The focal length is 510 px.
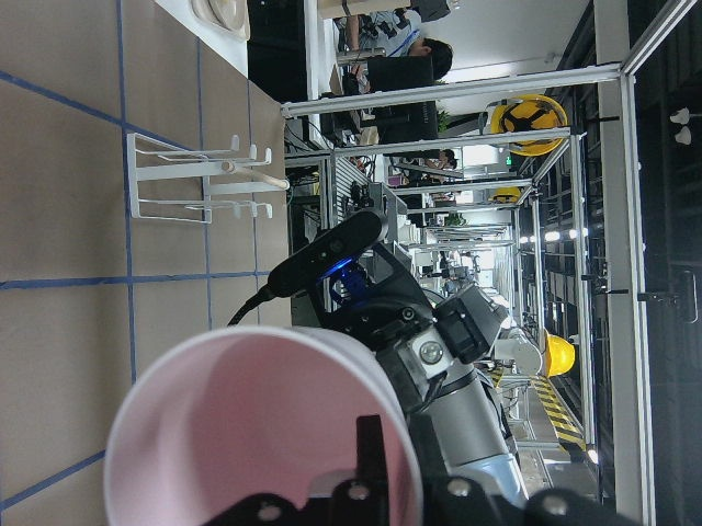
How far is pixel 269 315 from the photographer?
1.146m

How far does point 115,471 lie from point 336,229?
0.691ft

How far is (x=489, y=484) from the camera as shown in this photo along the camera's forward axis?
1.247ft

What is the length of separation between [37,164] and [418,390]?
1.968 ft

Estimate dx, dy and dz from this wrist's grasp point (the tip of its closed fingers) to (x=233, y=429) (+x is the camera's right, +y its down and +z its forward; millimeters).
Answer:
(-54, -1, 16)

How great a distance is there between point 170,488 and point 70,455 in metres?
0.618

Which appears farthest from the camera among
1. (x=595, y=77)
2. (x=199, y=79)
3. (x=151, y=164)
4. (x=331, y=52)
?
(x=331, y=52)

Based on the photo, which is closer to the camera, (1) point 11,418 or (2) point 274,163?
(1) point 11,418

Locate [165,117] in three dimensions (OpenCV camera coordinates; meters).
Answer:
(-0.329, -0.257, 0.886)

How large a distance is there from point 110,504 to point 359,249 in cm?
20.9

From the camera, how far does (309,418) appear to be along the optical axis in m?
0.193

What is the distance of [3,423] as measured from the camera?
558 mm

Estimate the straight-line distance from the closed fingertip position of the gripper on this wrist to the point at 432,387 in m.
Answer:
0.070

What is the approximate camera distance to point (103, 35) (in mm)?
740

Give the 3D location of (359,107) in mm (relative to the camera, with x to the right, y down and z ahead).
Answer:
(14, -434, 1402)

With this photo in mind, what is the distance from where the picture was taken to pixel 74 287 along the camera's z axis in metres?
0.668

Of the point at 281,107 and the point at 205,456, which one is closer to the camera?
the point at 205,456

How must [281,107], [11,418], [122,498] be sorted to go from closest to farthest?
1. [122,498]
2. [11,418]
3. [281,107]

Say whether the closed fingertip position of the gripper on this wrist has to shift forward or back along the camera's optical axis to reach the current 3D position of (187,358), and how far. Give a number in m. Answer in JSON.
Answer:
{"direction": "back", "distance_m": 0.018}

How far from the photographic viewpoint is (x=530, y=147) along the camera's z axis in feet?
6.738

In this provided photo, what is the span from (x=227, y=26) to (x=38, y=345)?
962 mm

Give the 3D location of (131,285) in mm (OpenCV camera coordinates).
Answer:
(-342, 31, 780)

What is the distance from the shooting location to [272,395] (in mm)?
190

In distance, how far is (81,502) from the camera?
667 millimetres

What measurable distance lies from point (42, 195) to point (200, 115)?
44.6 cm

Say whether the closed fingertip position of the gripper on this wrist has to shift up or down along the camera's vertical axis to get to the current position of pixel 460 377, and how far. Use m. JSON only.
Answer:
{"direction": "down", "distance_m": 0.034}

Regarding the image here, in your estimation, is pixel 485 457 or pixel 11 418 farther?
pixel 11 418
